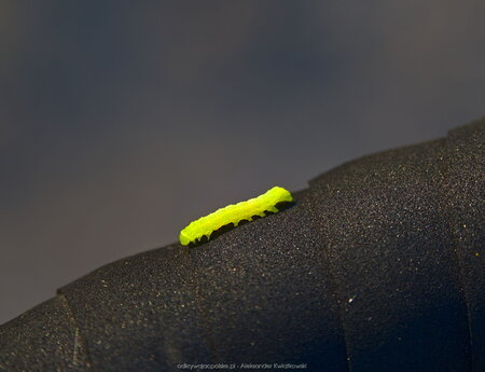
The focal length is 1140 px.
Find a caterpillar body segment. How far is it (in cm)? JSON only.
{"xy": [235, 215], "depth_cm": 13.2}
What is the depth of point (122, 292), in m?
0.129
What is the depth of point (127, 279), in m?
0.130
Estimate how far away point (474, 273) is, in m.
0.124
